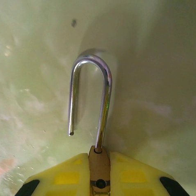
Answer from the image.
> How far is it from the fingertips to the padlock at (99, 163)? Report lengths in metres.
The gap from the gripper tips to the padlock at (99, 163) is around 0.007 metres.
